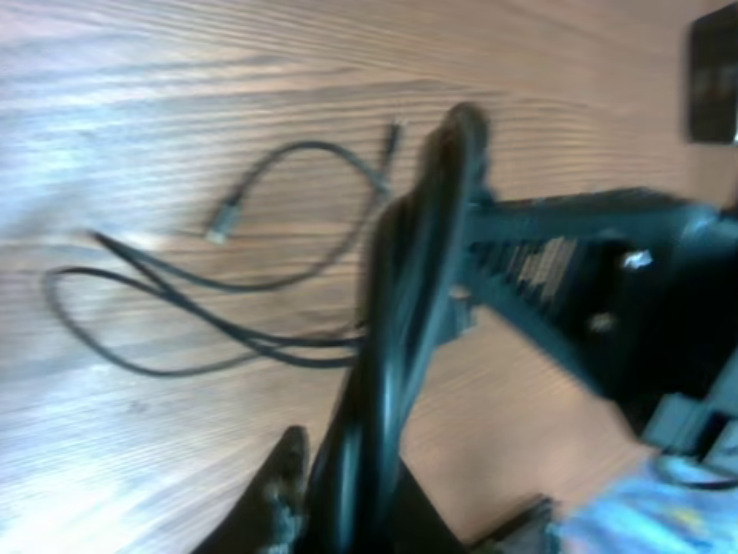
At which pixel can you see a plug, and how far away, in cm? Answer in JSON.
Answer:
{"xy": [220, 228], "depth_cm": 34.3}

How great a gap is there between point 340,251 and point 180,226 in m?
0.133

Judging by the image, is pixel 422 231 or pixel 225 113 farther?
pixel 225 113

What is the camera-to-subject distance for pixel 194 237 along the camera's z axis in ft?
1.092

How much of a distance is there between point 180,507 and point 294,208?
0.758 ft

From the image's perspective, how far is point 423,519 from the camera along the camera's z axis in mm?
62

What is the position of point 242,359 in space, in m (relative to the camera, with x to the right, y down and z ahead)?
(-0.094, 0.061, 0.365)

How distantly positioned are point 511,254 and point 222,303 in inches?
9.32

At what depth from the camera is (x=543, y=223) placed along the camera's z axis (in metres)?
0.162

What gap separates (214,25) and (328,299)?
21.5cm

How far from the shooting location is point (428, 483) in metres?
0.511

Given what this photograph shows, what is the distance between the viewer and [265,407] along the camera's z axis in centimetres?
38.2

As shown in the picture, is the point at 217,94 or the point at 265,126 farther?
the point at 265,126

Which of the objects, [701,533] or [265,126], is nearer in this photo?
[265,126]

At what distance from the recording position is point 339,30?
389mm

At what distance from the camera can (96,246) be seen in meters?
0.295

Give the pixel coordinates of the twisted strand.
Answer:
[418, 231]

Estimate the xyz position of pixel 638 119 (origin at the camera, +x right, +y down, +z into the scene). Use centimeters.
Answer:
(37.7, -22.1, 71.5)

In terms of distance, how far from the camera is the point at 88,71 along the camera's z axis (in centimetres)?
28.3
